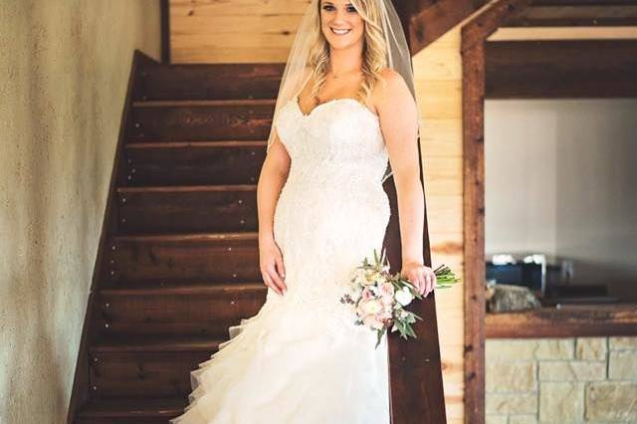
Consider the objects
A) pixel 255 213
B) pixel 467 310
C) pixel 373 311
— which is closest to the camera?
pixel 373 311

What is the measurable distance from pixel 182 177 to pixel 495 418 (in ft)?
8.49

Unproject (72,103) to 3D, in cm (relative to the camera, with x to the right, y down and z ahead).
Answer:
(-91, -40, 392)

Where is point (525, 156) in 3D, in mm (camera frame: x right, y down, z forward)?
(1551, -415, 7969)

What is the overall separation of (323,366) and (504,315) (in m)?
3.58

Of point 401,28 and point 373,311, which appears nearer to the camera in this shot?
point 373,311

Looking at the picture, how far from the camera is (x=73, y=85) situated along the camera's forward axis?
12.9 ft

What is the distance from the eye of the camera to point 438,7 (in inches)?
166

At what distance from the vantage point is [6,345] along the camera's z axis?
3094 millimetres

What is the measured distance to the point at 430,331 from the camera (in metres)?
2.50

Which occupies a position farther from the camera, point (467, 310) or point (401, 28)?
point (467, 310)

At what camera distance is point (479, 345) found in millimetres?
5699

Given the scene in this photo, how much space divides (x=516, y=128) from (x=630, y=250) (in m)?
1.29

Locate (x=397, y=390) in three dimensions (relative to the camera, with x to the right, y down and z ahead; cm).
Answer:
(18, 41, 244)

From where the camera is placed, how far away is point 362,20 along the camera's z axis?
2.83 metres

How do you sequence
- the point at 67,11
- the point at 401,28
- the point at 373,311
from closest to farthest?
the point at 373,311 < the point at 401,28 < the point at 67,11

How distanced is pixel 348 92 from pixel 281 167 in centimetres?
35

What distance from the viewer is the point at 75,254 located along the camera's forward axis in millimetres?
3959

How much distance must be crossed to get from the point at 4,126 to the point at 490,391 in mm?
3961

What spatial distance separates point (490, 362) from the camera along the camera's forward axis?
20.4 ft

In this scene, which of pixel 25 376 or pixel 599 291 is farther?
pixel 599 291

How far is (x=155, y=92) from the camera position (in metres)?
5.38

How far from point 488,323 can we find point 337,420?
3557mm
